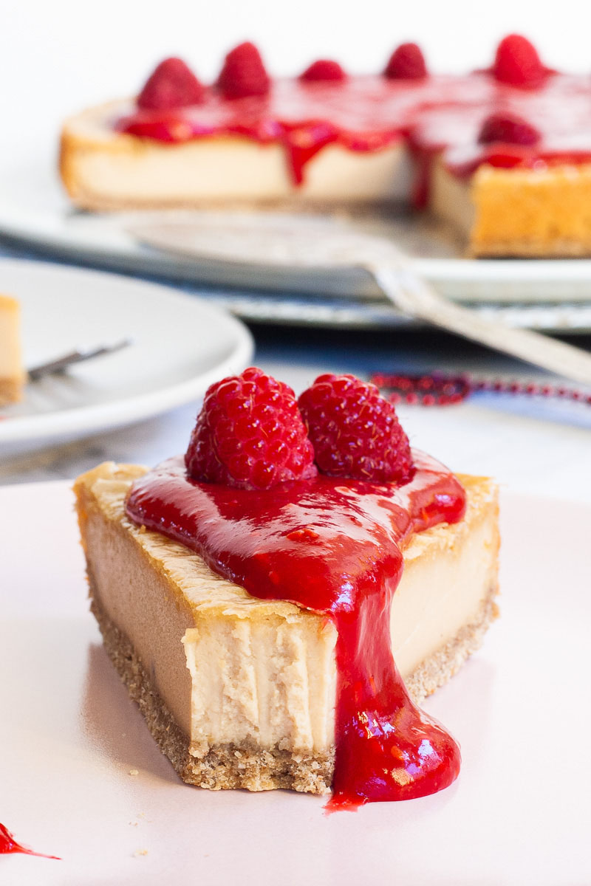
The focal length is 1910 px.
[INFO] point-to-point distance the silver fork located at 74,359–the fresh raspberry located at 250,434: 0.15 m
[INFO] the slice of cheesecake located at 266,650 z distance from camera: 0.31 m
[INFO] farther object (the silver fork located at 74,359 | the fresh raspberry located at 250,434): the silver fork
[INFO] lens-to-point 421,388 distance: 0.52 m
